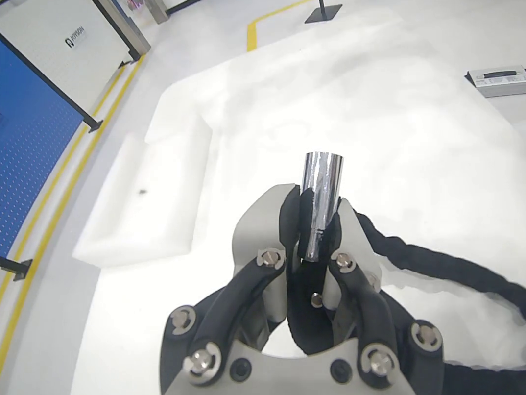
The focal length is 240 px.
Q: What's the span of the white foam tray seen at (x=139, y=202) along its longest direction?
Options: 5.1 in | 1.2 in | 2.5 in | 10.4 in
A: 10.4 in
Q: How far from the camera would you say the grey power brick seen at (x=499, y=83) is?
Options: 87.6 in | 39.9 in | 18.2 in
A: 39.9 in
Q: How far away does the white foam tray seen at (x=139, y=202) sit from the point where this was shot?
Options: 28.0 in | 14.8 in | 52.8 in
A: 14.8 in
